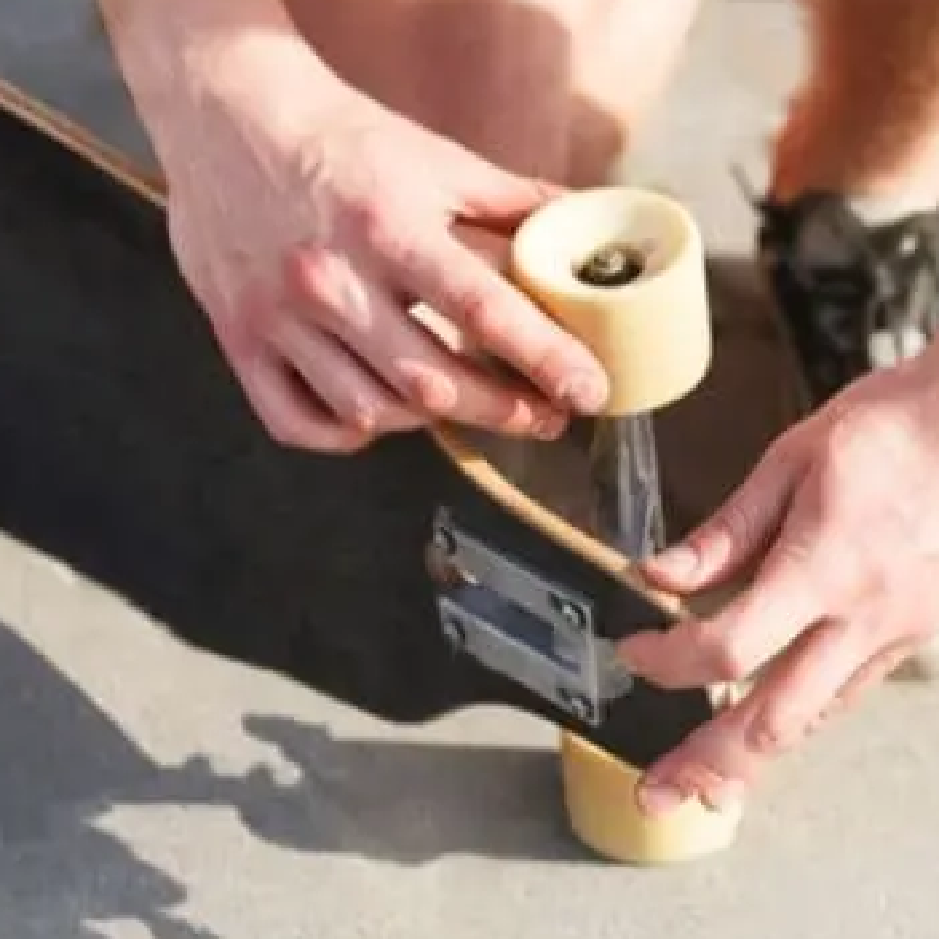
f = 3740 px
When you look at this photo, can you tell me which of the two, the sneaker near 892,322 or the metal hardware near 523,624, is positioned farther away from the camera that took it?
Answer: The sneaker.
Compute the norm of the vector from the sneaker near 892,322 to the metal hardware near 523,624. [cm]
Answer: Around 27.9 cm.
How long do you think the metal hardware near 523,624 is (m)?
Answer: Around 0.081 m.
